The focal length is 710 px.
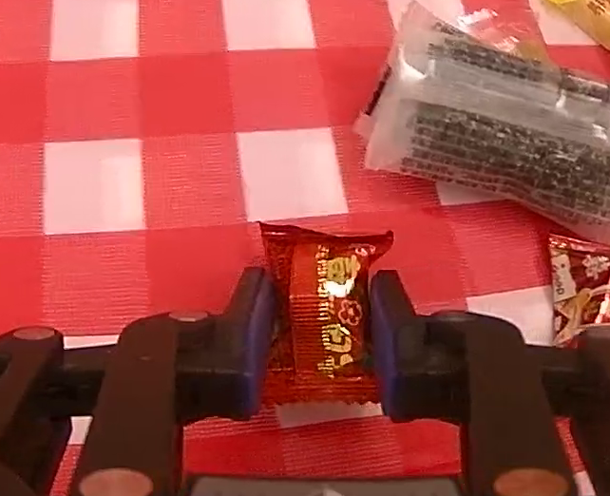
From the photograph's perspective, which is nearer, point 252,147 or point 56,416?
point 56,416

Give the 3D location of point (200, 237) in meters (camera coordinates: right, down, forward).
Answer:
(-0.028, -0.003, 0.186)

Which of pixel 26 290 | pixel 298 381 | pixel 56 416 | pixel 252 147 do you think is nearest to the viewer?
pixel 56 416

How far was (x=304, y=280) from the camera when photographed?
149 mm

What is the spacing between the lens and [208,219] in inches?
7.42

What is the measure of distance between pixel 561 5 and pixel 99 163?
0.17 meters

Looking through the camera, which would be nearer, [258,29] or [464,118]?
[464,118]

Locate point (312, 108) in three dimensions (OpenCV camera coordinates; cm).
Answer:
(0.2, -4.1, 20.5)

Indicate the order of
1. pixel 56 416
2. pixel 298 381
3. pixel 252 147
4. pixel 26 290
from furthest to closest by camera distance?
pixel 252 147 → pixel 26 290 → pixel 298 381 → pixel 56 416

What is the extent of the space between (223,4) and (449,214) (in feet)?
0.32

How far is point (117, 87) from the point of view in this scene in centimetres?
19.9

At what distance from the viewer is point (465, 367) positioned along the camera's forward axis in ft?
0.31

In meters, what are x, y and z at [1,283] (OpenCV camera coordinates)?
(-0.078, 0.012, 0.173)

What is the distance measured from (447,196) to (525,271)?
0.104 ft

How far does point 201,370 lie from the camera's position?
0.10 metres

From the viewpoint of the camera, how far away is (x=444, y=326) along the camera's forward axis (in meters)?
0.11

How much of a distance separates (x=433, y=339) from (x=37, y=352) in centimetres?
5.8

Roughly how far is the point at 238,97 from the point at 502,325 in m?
0.12

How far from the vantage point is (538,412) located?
0.256ft

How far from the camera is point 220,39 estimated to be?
0.21 metres

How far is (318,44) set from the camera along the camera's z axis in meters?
0.21

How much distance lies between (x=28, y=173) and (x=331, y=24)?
0.10 meters

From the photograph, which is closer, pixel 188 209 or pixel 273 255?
pixel 273 255
